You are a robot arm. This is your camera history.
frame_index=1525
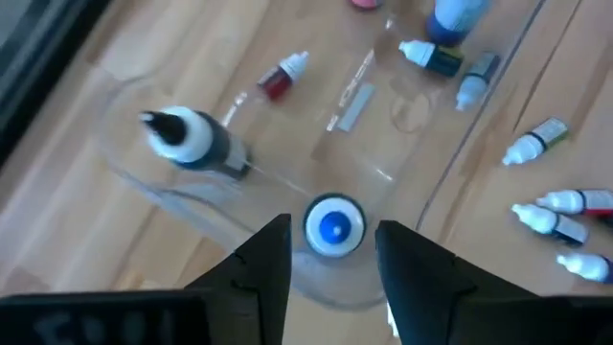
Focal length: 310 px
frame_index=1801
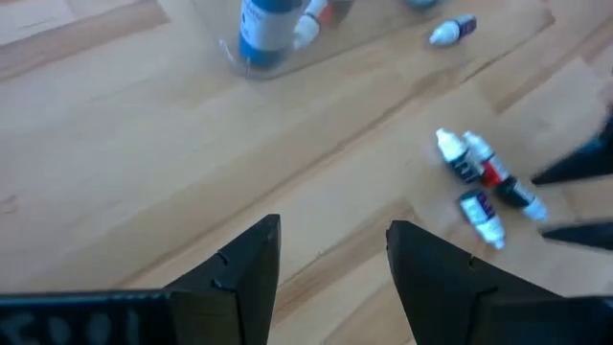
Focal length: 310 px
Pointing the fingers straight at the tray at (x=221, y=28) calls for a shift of 8.7 cm to the left and 8.4 cm up.
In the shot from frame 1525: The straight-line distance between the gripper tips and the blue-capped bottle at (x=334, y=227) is 13.9 cm.
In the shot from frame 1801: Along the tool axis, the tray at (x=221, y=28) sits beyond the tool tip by 19.4 cm.
